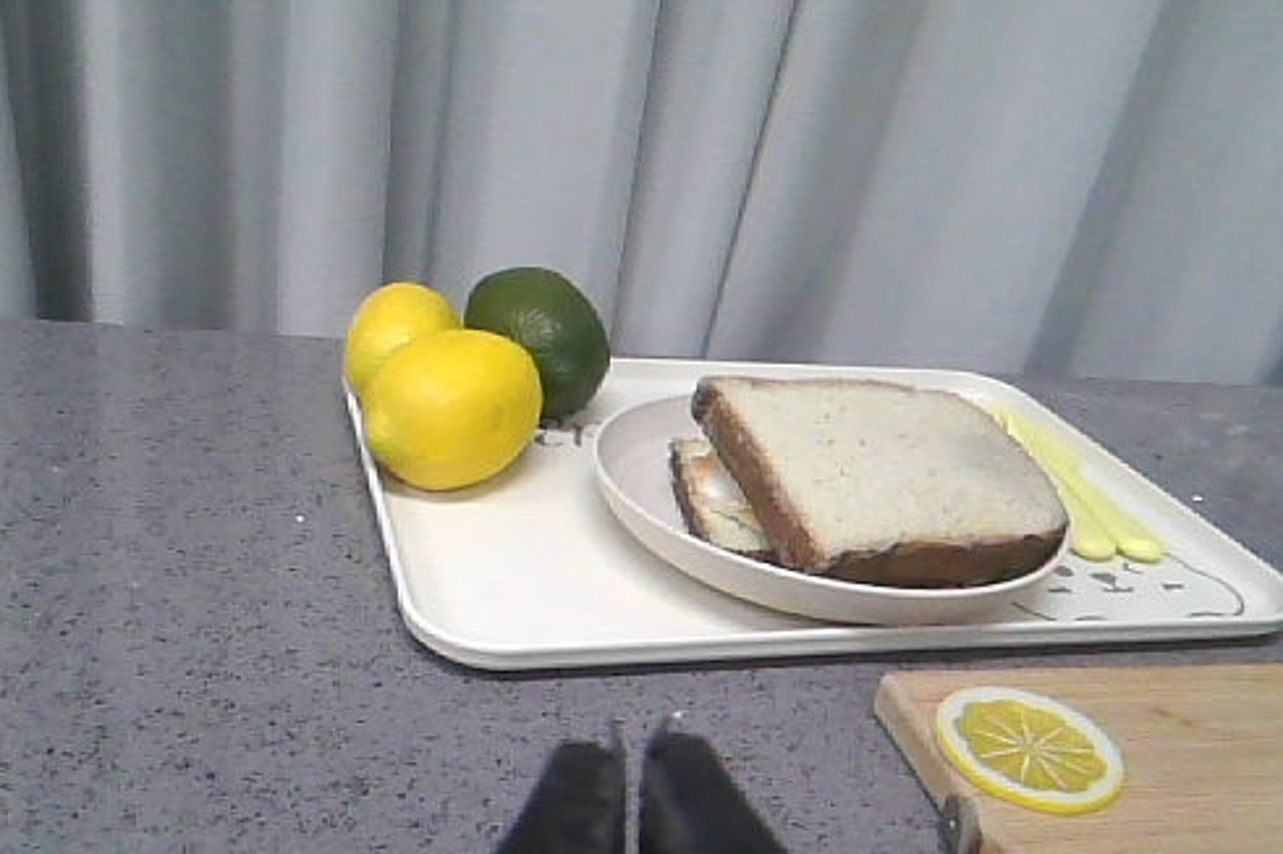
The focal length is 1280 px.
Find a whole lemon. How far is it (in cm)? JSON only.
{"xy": [454, 404], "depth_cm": 50.9}
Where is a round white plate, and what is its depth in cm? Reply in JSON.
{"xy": [645, 464], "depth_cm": 59.8}
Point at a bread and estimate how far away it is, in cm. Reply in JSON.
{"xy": [878, 483], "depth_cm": 49.5}
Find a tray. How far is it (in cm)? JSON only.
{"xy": [517, 569], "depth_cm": 49.2}
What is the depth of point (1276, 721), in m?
0.453
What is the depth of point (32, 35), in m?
0.606
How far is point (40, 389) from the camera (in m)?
0.574
